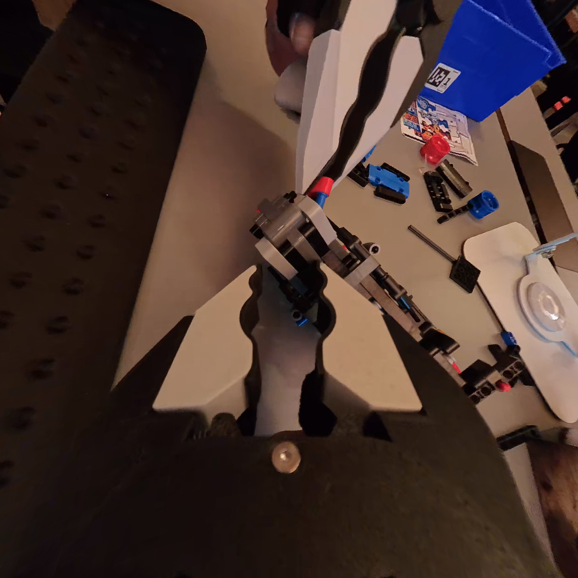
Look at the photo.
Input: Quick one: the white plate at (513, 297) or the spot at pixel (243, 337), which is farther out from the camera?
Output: The white plate at (513, 297)
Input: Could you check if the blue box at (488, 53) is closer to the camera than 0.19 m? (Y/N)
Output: N
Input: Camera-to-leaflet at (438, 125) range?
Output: Approximately 0.371 m
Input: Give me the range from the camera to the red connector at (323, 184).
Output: Approximately 0.131 m
